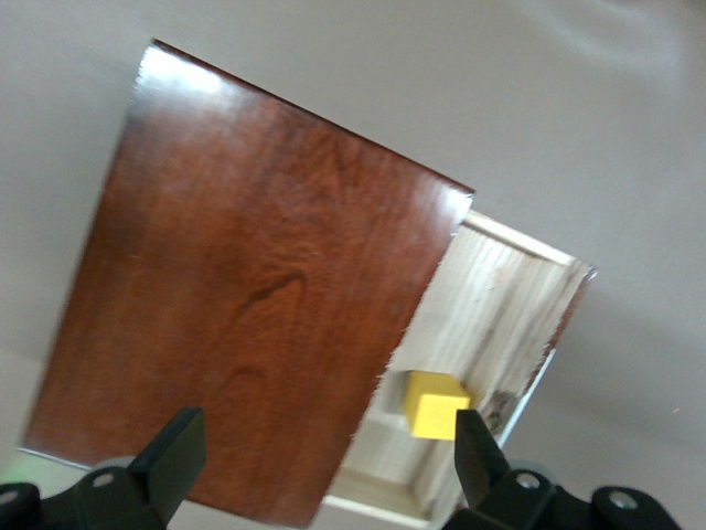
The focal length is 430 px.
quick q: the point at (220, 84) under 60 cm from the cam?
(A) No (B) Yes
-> B
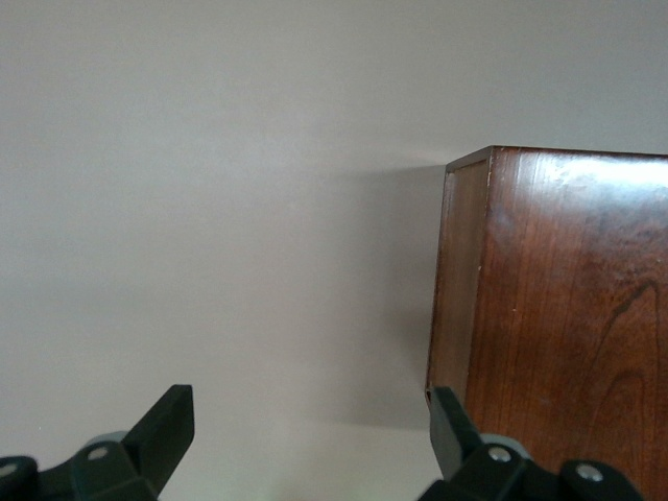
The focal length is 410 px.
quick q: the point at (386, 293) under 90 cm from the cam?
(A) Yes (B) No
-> A
